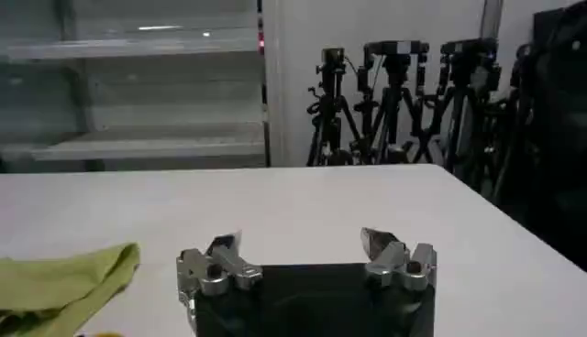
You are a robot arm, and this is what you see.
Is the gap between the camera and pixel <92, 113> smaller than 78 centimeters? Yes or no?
No
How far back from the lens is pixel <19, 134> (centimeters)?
It's roughly 112.3 centimeters from the lens.
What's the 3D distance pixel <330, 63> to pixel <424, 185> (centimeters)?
67.5 centimeters
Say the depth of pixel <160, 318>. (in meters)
Depth: 0.287 meters.
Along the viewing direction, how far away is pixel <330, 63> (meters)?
Roughly 1.087 meters.
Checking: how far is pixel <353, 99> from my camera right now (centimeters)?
It's roughly 155.1 centimeters from the lens.
